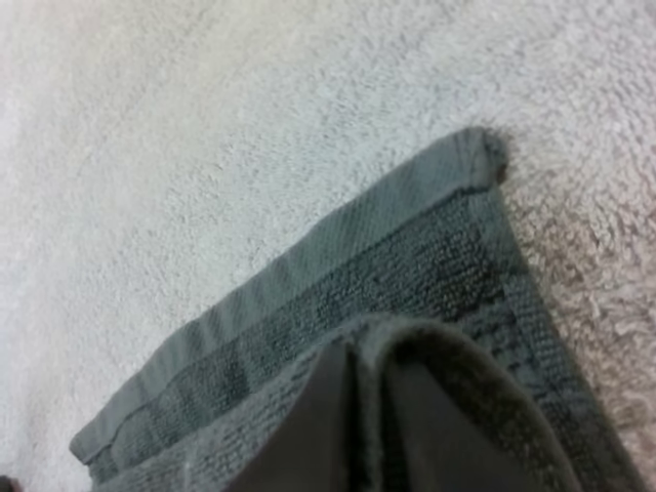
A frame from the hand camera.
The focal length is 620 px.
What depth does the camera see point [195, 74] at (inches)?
Around 9.5 inches
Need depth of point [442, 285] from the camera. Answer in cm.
Around 17.6 centimeters
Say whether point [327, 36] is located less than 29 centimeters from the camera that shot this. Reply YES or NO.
YES
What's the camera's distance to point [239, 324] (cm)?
Around 24.2 centimeters
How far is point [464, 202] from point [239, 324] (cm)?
Around 11.0 centimeters
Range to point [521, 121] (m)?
Around 0.152 meters
